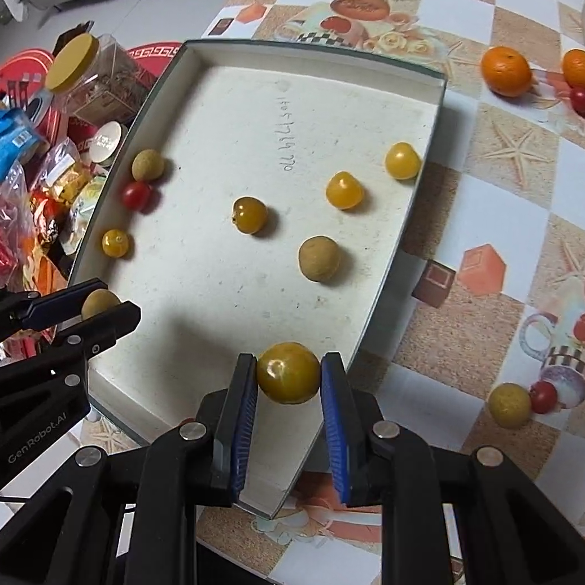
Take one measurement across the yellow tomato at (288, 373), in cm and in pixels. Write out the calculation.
Physical size ≈ 2.2 cm
Opposite edges: (288, 342), (288, 404)
Size in pixels = 404 − 342 = 62 px
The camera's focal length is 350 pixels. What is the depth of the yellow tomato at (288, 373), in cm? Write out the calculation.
Distance from the camera = focal length × physical size / size in pixels = 350 × 2.2 / 62 = 12.4 cm
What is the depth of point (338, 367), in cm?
11.1
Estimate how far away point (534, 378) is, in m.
0.169
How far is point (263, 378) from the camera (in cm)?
11.7
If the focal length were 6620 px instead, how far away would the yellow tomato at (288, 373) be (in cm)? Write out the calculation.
Distance from the camera = focal length × physical size / size in pixels = 6620 × 2.2 / 62 = 234.9 cm
